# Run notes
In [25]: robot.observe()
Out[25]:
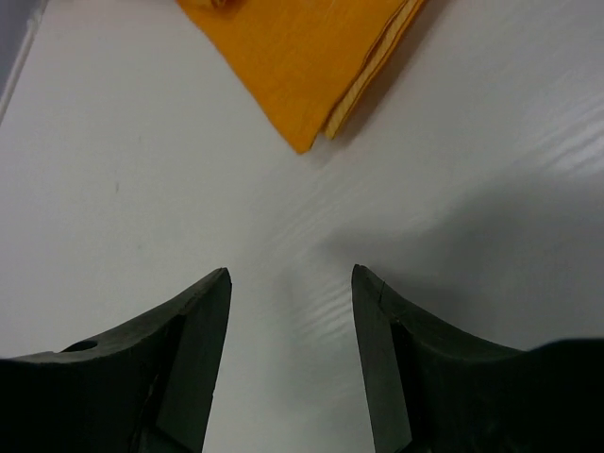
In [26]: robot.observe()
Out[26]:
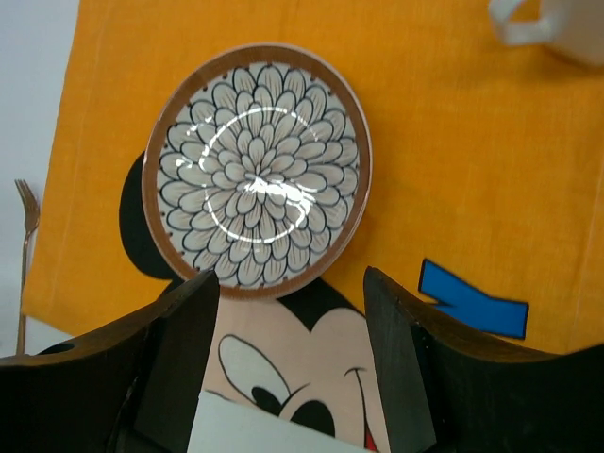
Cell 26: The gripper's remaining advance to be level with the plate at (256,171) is sixteen centimetres.
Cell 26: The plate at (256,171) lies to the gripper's left.
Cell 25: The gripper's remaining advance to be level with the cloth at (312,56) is nine centimetres.
